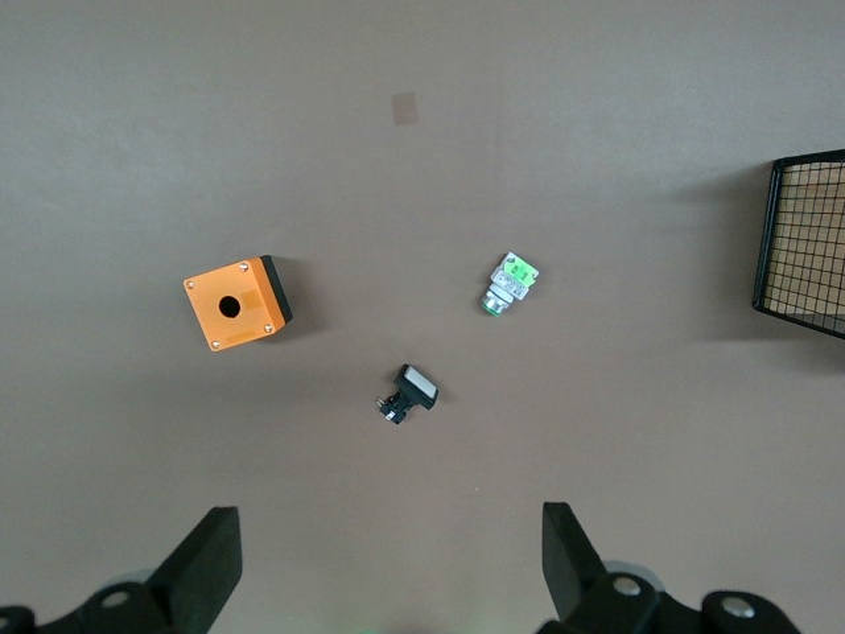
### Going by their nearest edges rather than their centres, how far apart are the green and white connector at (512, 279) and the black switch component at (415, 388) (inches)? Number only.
4

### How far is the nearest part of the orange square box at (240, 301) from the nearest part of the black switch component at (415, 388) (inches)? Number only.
5

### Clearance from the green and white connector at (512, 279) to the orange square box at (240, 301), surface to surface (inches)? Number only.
8

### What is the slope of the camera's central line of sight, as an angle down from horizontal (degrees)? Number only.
77

